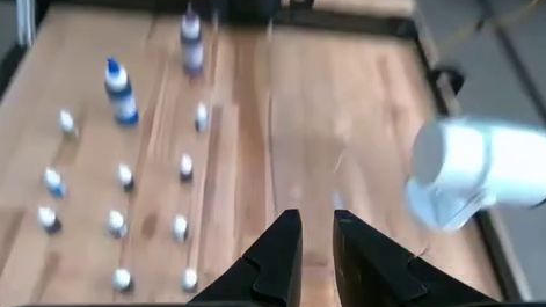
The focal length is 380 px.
camera range to the bottles near (x=118, y=89) (mm):
524
